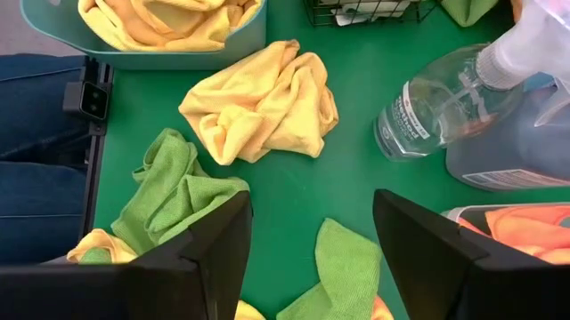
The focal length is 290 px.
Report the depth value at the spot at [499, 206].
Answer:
12.7 inches
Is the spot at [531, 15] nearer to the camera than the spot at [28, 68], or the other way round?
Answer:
the spot at [531, 15]
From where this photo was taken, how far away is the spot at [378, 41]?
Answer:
16.6 inches
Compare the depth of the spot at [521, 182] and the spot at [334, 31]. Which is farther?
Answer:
the spot at [334, 31]
